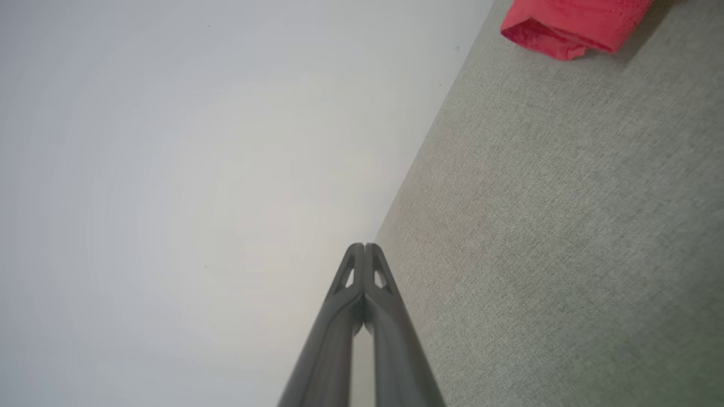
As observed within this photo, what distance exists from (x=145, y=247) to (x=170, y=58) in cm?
36.0

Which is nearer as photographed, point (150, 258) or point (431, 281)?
point (431, 281)

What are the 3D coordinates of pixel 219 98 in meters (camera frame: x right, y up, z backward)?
(-0.236, 0.177, -0.456)

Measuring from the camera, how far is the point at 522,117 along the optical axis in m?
0.201

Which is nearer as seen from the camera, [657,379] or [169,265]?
[657,379]

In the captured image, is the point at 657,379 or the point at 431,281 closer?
the point at 657,379

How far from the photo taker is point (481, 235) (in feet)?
0.677

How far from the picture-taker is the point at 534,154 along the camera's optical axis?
7.13 inches

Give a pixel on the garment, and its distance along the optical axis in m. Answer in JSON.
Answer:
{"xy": [571, 28], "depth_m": 0.145}

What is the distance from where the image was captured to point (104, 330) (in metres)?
0.608

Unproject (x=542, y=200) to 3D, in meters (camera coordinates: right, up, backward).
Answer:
(0.110, 0.002, -0.166)

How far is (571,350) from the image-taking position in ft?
0.429

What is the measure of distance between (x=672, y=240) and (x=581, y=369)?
0.069 metres

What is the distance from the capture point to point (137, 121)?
17.72 inches

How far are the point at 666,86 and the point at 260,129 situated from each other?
48.6 cm

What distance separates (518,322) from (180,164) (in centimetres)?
54.8

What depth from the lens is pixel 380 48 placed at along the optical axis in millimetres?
482

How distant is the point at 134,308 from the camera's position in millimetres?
601
